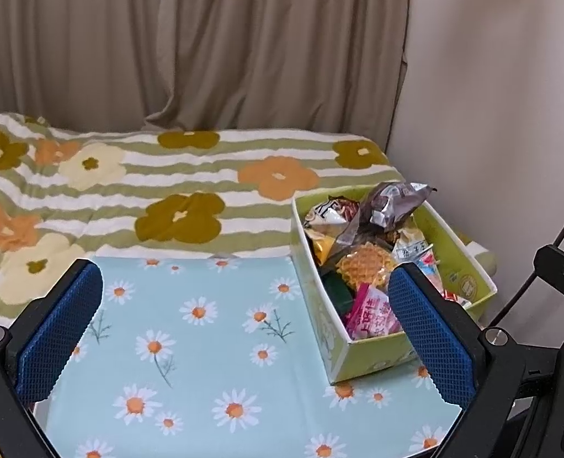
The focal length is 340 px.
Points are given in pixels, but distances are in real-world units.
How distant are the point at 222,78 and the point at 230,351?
132.6 centimetres

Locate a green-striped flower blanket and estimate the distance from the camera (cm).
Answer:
(92, 193), 103.3 cm

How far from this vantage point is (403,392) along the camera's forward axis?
445 millimetres

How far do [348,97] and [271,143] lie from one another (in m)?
0.579

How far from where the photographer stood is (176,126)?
155.8cm

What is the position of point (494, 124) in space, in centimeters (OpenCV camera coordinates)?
(78.5, -33.6, 101.9)

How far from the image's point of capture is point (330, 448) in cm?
37.5

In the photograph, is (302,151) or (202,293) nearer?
(202,293)

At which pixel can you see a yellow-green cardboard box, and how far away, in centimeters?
(363, 356), 41.1 centimeters

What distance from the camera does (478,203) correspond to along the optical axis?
3.777ft

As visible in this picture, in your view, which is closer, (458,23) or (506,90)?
(506,90)

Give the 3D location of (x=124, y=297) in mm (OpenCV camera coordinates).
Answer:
(-269, 130, 544)

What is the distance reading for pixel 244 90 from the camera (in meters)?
1.553

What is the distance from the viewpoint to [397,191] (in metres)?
0.533

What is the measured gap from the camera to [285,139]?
1470 mm

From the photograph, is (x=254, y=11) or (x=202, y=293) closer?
(x=202, y=293)

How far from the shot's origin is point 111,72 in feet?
4.444

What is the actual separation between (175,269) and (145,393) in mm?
260

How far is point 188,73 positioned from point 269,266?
3.779ft

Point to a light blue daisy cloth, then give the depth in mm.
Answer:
[203,359], 481 mm
